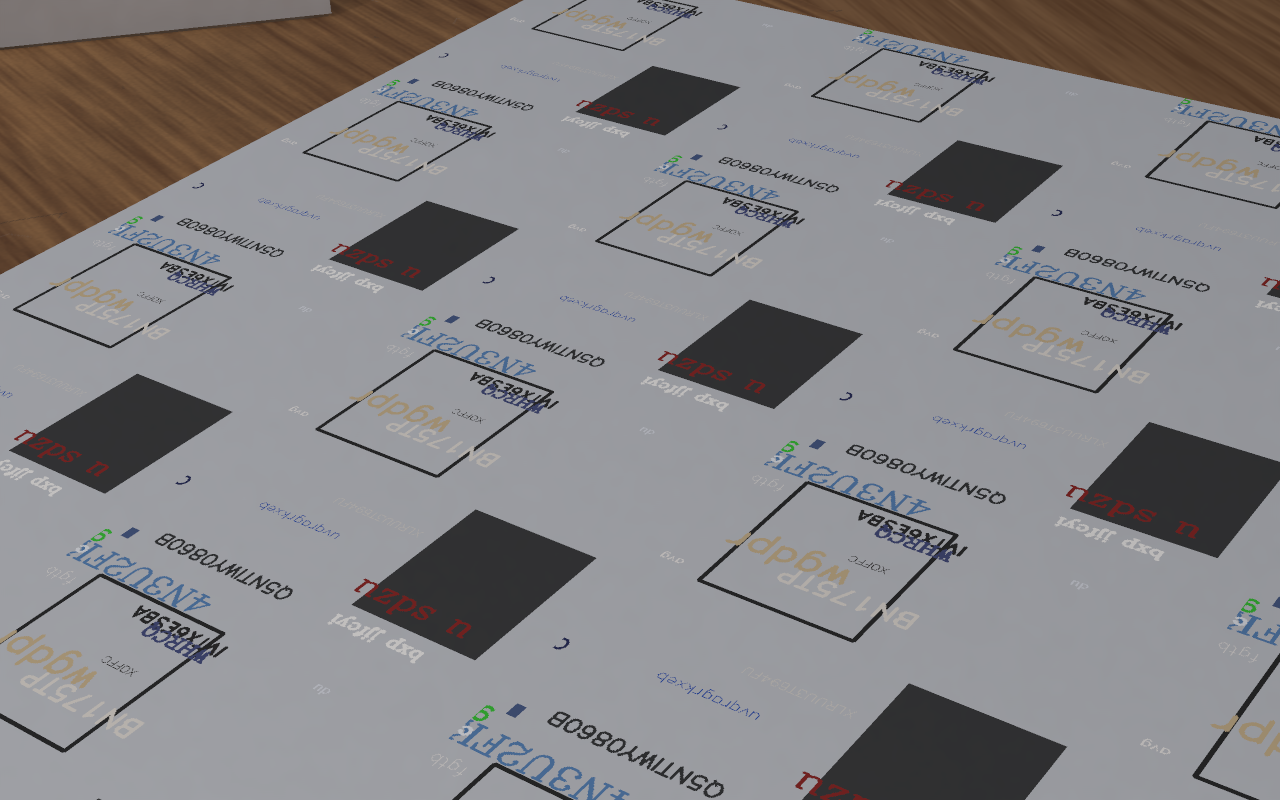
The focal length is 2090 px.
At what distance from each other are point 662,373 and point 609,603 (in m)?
0.052

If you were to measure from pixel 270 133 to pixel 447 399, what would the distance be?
9.7 centimetres

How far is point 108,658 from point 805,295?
116 mm

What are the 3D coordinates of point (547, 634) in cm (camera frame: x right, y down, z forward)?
(-1.1, 2.7, 24.2)

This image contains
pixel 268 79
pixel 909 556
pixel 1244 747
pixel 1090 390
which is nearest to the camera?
pixel 1244 747

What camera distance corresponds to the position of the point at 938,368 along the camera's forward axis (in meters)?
0.287

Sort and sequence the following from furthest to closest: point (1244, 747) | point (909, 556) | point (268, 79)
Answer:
point (268, 79), point (909, 556), point (1244, 747)

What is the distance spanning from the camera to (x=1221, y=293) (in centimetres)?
30.0

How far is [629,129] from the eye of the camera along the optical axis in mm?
357

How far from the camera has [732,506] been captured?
0.262 meters

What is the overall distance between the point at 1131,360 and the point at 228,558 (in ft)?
0.406

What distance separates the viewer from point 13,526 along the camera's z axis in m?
0.266

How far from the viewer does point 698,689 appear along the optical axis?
0.762 feet

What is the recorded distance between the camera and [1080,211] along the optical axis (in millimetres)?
324

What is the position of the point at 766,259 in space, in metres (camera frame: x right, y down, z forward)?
(0.019, -0.021, 0.316)

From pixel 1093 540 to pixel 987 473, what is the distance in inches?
0.73

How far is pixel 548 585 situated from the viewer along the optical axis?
0.250 m

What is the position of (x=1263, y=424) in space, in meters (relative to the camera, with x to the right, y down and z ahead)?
(0.081, 0.003, 0.271)

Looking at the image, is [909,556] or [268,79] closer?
[909,556]

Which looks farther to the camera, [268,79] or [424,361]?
[268,79]

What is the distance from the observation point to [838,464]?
0.880 ft

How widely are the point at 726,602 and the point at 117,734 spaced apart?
0.231 ft
